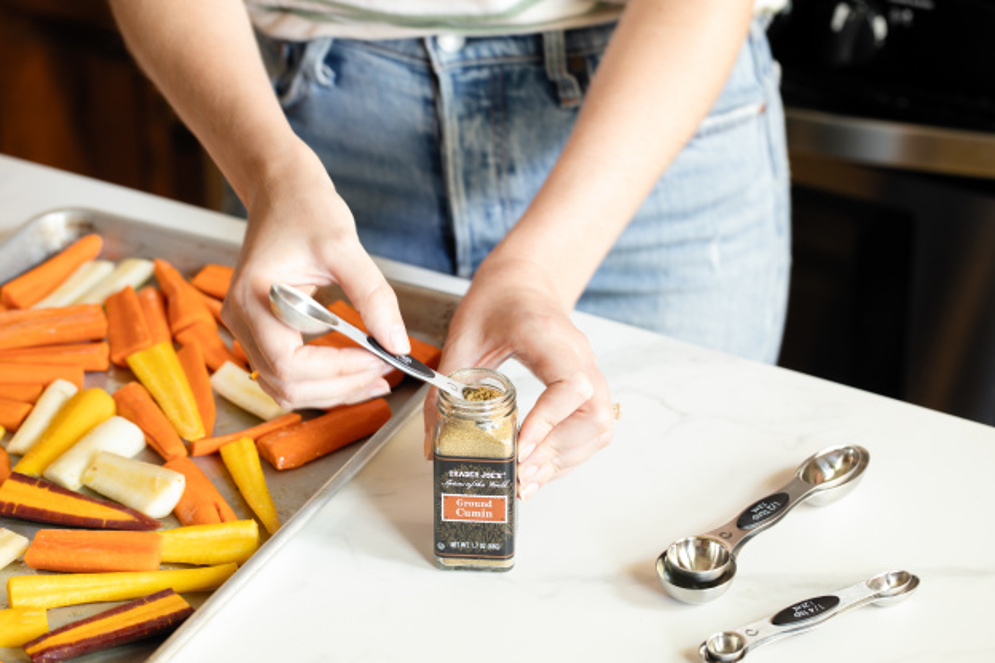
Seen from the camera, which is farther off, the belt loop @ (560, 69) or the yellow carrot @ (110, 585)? The belt loop, by depth.
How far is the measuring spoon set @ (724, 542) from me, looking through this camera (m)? Close to 0.806m.
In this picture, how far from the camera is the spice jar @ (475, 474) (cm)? 77.5cm.
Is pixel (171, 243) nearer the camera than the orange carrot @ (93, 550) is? No.
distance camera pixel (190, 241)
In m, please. Estimated at 1.095m.
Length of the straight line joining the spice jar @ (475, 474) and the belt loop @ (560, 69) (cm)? Approximately 39.3cm.
